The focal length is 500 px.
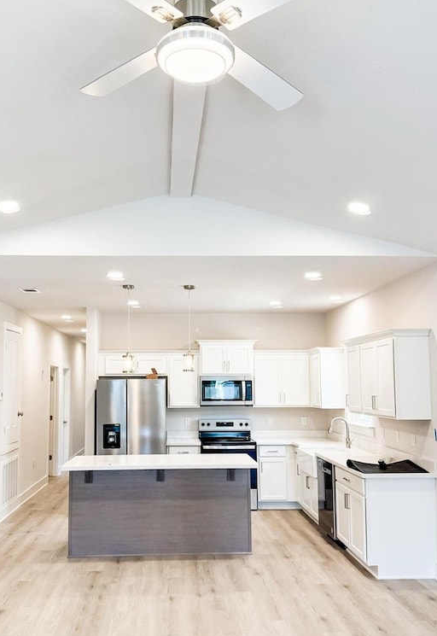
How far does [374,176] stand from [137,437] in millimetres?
4276

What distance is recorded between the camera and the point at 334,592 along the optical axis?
373cm

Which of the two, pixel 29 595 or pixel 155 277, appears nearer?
pixel 29 595

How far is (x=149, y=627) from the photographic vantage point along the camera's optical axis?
3.19 metres

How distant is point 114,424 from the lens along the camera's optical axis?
20.1ft

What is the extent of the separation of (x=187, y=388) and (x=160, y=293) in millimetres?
1632

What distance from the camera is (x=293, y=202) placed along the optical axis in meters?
3.83

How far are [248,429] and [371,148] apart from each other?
460cm

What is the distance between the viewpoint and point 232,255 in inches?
160

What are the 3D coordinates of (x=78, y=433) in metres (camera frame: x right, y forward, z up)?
(-2.97, 10.52, -2.46)

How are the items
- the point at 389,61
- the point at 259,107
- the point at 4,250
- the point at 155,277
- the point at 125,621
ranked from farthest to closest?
the point at 155,277 > the point at 4,250 > the point at 125,621 > the point at 259,107 > the point at 389,61

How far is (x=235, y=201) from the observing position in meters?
4.06

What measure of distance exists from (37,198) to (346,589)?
3735 mm

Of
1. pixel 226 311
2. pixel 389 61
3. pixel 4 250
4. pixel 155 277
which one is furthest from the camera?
pixel 226 311

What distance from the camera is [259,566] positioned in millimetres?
4296

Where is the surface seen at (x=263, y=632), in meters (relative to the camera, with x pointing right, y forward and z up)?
(0.29, 3.11, -2.02)

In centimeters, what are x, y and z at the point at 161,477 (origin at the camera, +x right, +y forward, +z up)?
(-54, 466, -151)

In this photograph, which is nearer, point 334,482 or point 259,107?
point 259,107

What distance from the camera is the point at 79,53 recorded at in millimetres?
2293

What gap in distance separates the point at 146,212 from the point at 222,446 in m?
3.44

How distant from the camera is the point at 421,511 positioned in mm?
4117

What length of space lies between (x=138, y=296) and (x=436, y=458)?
356cm

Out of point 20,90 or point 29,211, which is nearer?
point 20,90
